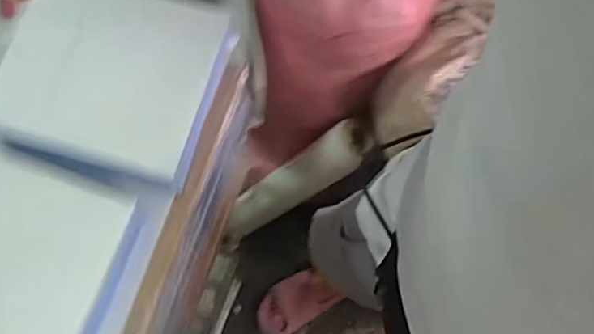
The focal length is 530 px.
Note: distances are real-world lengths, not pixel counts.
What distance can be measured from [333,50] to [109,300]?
583 mm

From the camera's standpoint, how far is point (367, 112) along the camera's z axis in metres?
1.054

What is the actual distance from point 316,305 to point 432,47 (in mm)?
729

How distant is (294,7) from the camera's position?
2.852 ft

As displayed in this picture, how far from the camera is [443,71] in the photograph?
35.63 inches

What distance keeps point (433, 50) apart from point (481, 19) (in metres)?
0.134

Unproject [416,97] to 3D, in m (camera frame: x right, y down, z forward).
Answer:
(0.193, -0.114, 0.895)

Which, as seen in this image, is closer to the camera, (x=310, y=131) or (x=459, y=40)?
(x=459, y=40)

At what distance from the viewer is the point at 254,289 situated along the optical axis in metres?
1.381

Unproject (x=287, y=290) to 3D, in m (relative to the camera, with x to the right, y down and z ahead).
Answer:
(-0.027, 0.322, 1.373)

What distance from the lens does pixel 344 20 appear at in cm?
85.6

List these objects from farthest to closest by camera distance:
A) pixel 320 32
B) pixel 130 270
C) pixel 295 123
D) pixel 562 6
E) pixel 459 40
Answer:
pixel 295 123 → pixel 459 40 → pixel 320 32 → pixel 130 270 → pixel 562 6

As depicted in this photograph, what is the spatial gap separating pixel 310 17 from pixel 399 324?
0.521m

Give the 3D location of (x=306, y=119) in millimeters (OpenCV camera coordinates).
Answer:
(19, -102, 1143)

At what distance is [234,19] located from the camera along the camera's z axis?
93.0 centimetres

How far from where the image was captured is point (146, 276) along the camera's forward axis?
51.1cm

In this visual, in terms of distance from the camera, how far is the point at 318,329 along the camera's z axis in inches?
56.25

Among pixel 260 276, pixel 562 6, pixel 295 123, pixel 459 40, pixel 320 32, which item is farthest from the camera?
pixel 260 276

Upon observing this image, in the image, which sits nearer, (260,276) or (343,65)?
(343,65)

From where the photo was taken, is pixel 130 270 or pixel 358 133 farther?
pixel 358 133

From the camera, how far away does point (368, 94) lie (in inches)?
40.62

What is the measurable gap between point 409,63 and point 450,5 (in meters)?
0.175

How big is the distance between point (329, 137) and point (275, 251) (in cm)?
50.0
